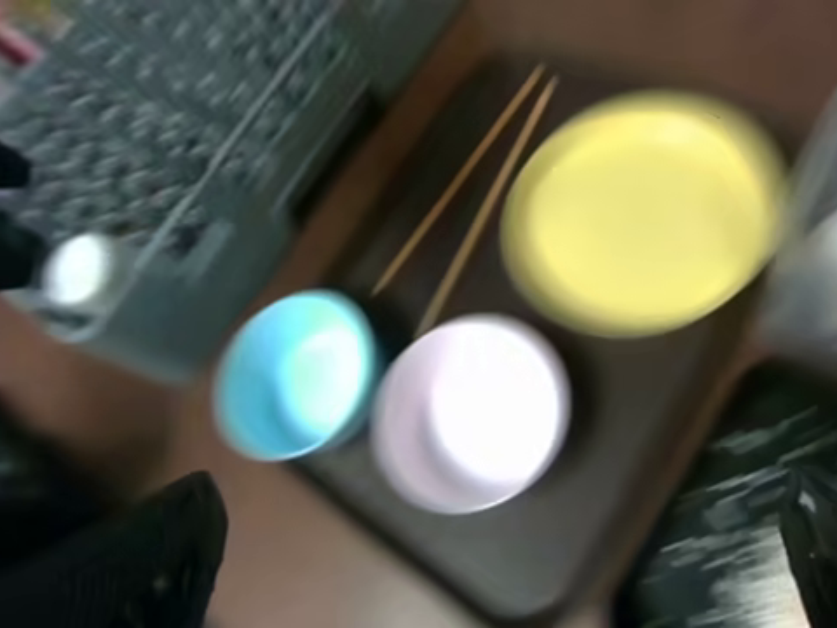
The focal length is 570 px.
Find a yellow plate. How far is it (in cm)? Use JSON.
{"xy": [646, 194], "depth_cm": 42.1}
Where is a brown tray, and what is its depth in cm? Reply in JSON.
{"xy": [518, 557], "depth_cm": 35.5}
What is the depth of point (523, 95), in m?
0.492
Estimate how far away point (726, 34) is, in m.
0.464
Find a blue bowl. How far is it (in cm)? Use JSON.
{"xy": [297, 372], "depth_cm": 44.8}
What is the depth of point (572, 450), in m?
0.370
